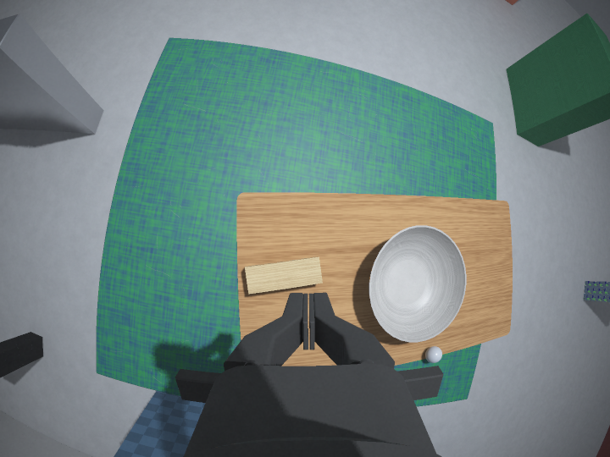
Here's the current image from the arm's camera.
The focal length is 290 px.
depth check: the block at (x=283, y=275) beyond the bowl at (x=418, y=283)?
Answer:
No.
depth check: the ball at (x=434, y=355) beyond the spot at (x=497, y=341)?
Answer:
No.
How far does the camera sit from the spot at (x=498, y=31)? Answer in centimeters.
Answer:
156.8 cm.
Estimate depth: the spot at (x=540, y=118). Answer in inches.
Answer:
48.7 in.
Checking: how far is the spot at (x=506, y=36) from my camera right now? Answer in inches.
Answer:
62.3 in.
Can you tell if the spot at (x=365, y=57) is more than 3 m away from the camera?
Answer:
No.
